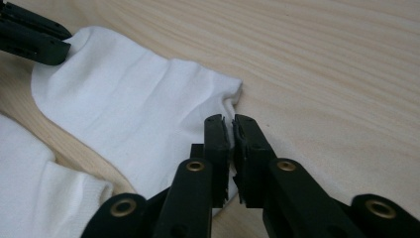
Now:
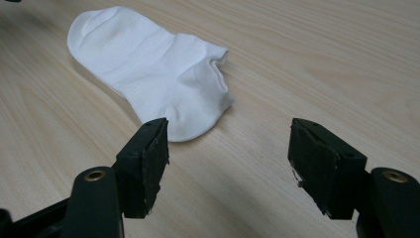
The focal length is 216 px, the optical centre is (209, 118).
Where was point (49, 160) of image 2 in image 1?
out of view
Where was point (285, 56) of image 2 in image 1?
[259, 114]
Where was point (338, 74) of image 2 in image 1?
[340, 146]
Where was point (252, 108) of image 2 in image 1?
hidden
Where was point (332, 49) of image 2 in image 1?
[331, 95]
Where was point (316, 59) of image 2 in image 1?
[306, 118]
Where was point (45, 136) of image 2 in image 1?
out of view
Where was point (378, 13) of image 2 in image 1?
[402, 24]
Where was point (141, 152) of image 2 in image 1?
on the gripper
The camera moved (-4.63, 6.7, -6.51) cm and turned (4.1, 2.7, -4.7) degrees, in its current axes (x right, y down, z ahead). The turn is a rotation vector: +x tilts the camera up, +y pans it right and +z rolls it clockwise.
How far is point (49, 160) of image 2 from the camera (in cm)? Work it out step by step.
In image 1: out of view, so can't triangulate
Estimated depth: about 15.4 cm
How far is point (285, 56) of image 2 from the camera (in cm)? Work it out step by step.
In image 1: (259, 114)
Lens distortion: small
Corrected for the turn = (259, 114) rotated by (-4.1, -2.7, 4.7) degrees = (248, 133)
Shift in y = 133 - 56 = 77 px
Pixels from centre = 133 - 118 = 15 px
Depth = (focal length * move down - pixels from centre * move ahead) / shift = (216 * 6.7 - 15 * (-6.51)) / 77 = (1447.2 - (-97.65)) / 77 = 1544.85 / 77 = 20.1 cm
